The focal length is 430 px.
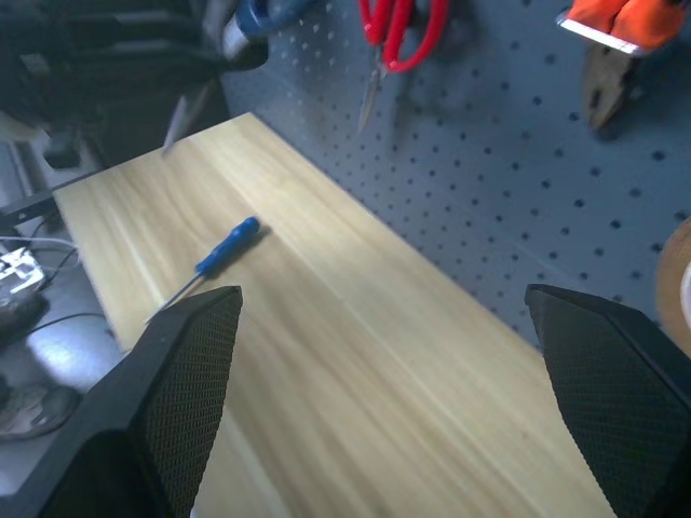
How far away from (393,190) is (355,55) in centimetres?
13.3

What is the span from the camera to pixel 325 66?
42.3 cm

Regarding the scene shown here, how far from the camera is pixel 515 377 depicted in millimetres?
336

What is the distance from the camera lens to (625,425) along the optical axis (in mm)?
69

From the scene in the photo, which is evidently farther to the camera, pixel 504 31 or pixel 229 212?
pixel 229 212

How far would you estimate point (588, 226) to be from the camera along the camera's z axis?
0.272 metres

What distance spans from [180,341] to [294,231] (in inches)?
15.16

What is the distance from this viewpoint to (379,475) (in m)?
0.294

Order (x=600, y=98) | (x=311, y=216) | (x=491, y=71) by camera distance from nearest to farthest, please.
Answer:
(x=600, y=98) → (x=491, y=71) → (x=311, y=216)

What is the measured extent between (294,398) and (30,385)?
3.591 ft

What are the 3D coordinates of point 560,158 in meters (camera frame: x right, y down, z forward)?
(0.137, -0.062, 0.263)

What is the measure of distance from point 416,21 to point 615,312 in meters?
0.268

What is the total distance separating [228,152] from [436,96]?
32.6 centimetres

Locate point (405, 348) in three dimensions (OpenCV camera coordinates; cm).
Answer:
(5.4, 7.8, 35.7)

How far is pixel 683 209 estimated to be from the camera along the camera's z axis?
221 mm

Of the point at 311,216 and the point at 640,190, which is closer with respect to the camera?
the point at 640,190

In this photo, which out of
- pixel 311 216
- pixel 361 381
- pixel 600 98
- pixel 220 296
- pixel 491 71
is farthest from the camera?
pixel 311 216

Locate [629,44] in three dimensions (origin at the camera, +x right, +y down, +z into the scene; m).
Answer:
(0.119, -0.088, 0.173)

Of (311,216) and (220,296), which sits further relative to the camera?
(311,216)

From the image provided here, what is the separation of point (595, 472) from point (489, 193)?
275 millimetres

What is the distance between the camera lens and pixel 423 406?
1.065ft

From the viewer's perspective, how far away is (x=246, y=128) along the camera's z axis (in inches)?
23.32

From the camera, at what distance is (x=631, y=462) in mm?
68
